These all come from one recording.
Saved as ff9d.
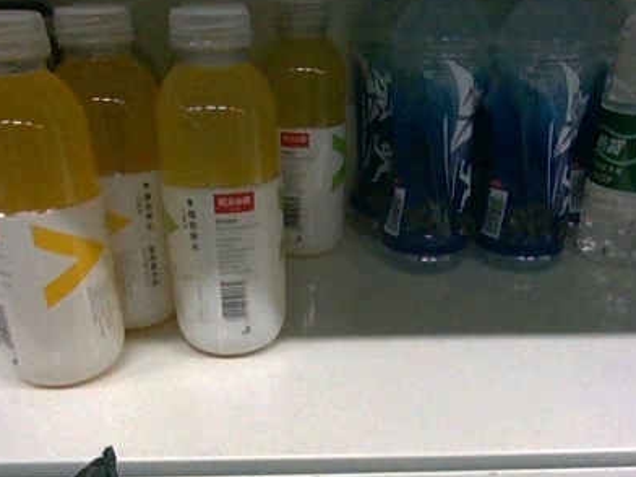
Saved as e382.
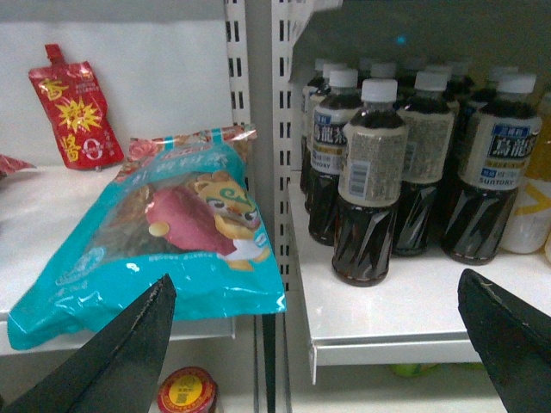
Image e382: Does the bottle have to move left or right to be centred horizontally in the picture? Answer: left
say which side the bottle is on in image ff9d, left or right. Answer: left
